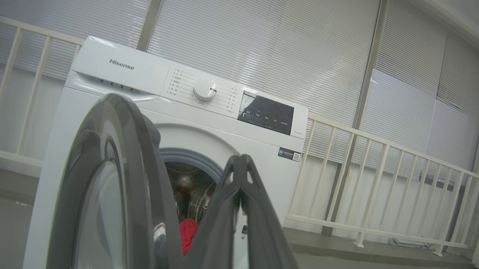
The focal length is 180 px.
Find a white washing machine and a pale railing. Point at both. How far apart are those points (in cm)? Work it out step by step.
White washing machine: pixel (220, 115), depth: about 46.2 cm
Pale railing: pixel (363, 229), depth: about 163.5 cm
Offset in the image plane: about 144.2 cm
Depth offset = 163.5 - 46.2 = 117.3 cm
Straight-line distance = sqrt(offset in the image plane^2 + depth offset^2) = sqrt(144.2^2 + 117.3^2) = 185.9 cm
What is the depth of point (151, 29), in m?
1.321
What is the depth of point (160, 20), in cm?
132.8
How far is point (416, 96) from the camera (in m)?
1.784
